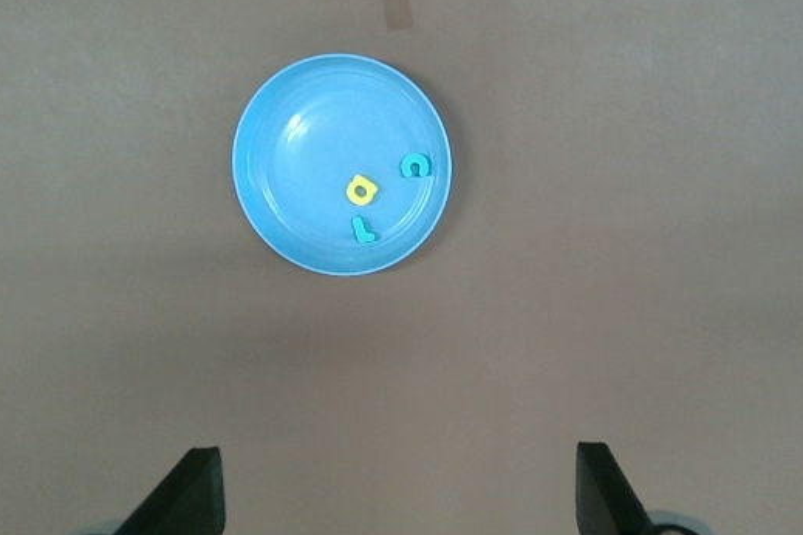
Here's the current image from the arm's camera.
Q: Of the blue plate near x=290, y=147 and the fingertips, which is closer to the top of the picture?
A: the blue plate near x=290, y=147
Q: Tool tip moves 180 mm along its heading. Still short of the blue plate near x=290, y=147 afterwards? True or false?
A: true
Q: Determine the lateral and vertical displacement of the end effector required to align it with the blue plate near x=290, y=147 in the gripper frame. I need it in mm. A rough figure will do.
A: left 129 mm, up 106 mm
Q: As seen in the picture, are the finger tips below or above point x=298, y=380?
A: below
